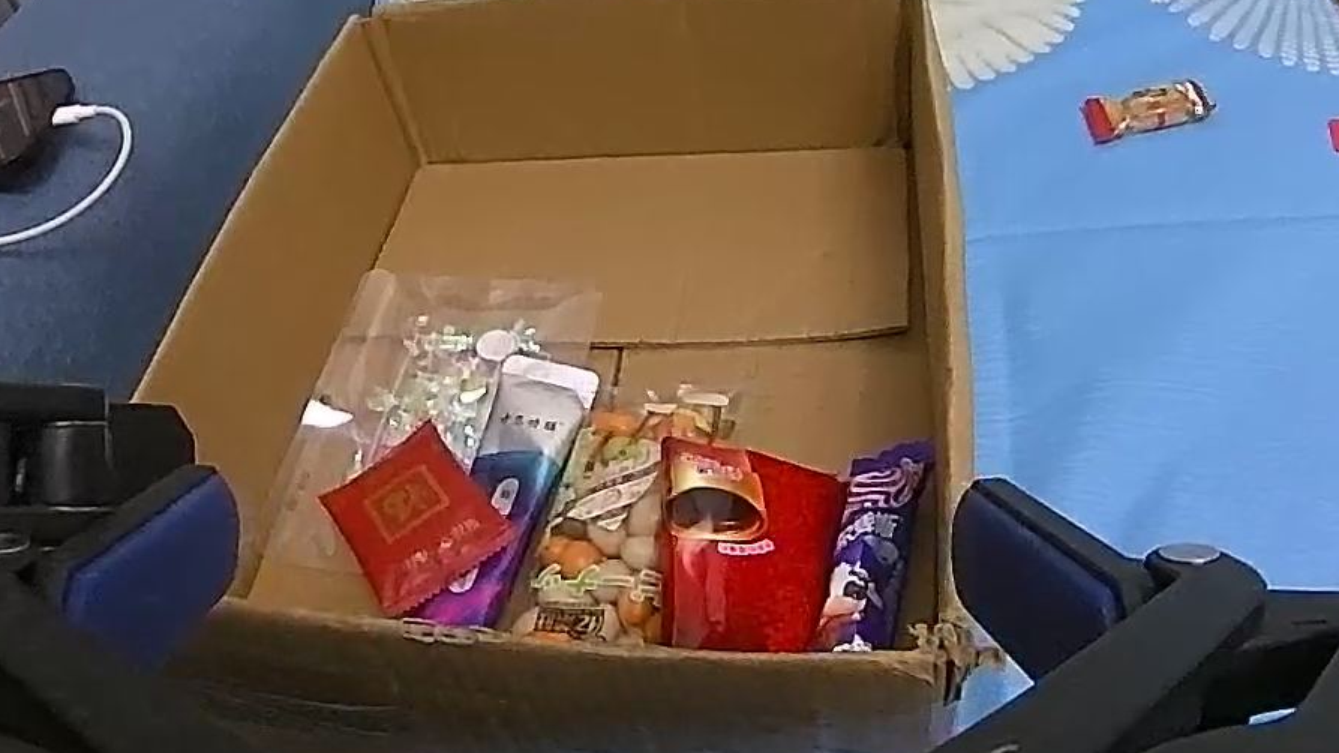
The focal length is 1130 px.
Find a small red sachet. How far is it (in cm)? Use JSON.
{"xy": [411, 515], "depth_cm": 41.1}
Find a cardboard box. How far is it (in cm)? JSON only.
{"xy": [736, 156], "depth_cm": 57.7}
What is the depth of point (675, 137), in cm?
58.2
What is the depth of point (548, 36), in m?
0.558
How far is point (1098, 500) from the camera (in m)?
0.405
